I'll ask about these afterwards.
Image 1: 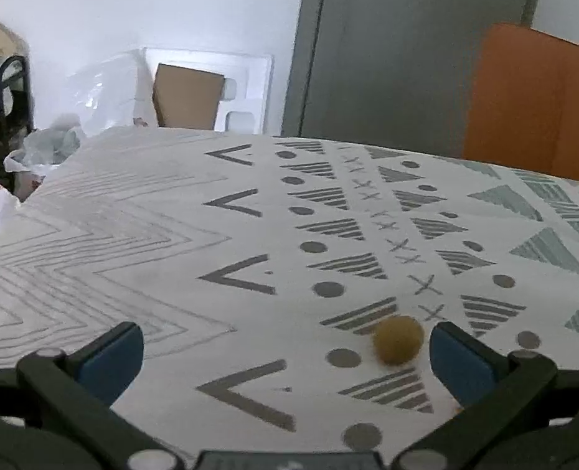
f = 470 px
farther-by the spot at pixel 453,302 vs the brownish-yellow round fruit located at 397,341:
46 millimetres
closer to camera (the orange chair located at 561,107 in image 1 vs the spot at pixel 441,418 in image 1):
The spot at pixel 441,418 in image 1
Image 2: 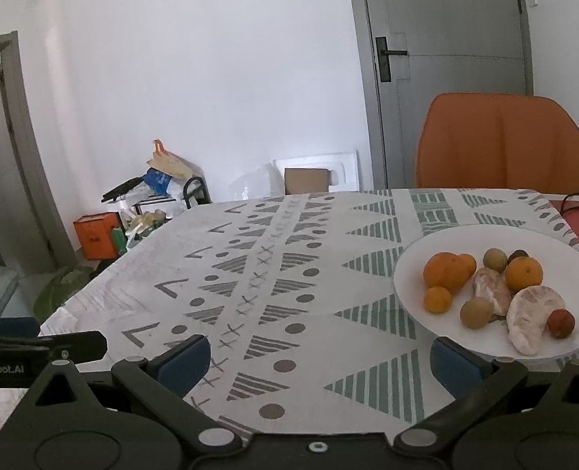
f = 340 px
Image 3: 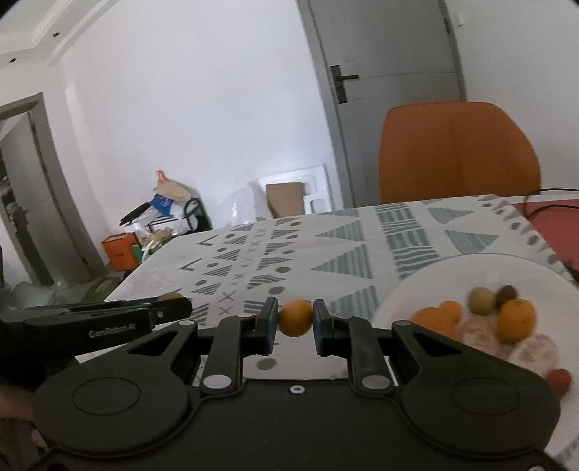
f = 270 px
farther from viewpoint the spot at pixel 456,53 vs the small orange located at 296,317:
The spot at pixel 456,53
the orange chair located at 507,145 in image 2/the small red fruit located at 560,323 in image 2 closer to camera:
The small red fruit
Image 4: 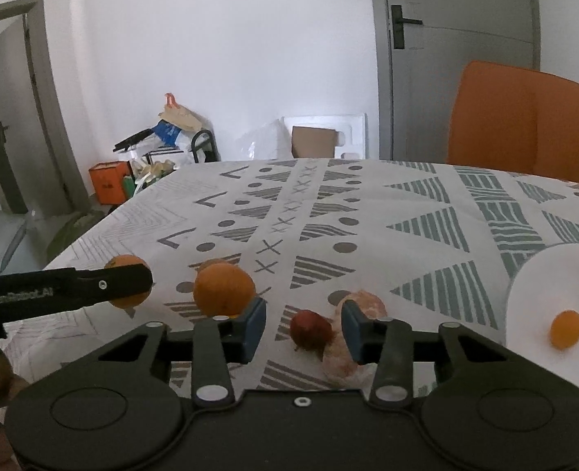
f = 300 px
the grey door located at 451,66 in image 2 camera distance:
1403 millimetres
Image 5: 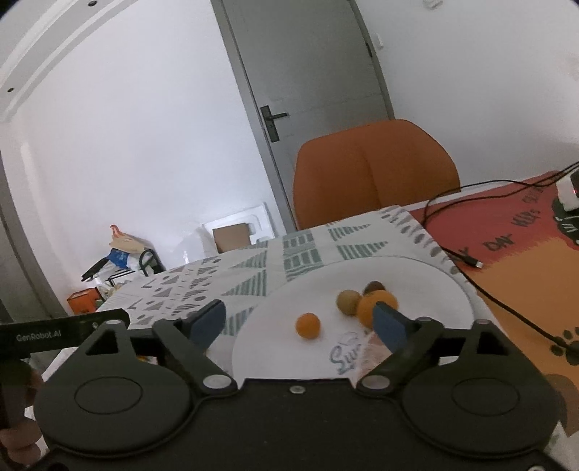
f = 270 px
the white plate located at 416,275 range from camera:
245 millimetres
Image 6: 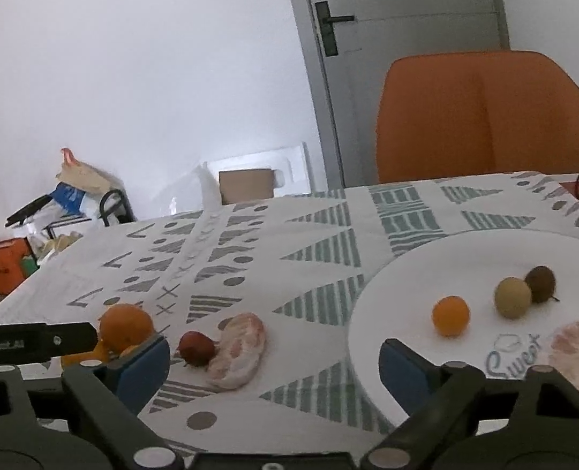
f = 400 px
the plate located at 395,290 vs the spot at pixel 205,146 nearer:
The plate located at 395,290
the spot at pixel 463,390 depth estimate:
77 millimetres
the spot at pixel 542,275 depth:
230 millimetres
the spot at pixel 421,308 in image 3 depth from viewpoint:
207 millimetres
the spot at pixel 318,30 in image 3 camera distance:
1205 millimetres
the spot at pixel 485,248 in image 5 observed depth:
296 millimetres
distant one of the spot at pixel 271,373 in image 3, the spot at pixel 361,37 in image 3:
The spot at pixel 361,37 in image 3
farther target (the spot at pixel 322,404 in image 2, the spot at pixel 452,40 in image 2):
The spot at pixel 452,40 in image 2
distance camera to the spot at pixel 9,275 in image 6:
2035 millimetres
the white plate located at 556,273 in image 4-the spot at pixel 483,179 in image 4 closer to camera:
The white plate located at 556,273 in image 4
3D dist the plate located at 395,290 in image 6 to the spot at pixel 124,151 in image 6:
1835 millimetres
